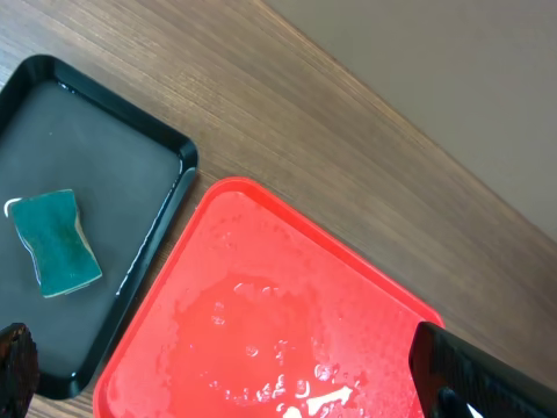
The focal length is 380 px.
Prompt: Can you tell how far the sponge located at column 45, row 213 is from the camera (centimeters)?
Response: 33.6 cm

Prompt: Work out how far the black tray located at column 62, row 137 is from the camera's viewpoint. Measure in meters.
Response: 0.376 m

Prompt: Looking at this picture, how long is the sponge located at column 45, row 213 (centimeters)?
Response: 8.9 cm

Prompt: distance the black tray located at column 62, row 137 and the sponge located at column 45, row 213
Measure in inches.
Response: 3.3 in

